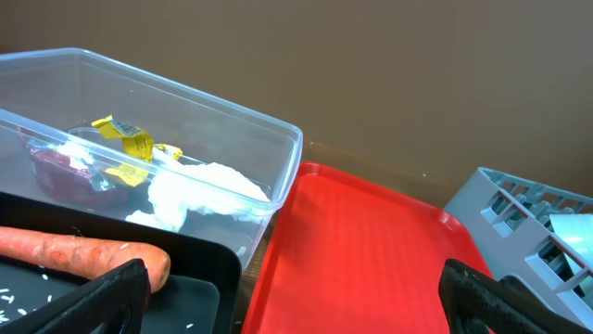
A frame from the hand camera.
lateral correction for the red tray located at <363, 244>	right
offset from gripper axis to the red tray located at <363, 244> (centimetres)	8.7 to the right, 19.1 down
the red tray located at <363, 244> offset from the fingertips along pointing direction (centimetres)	23.9
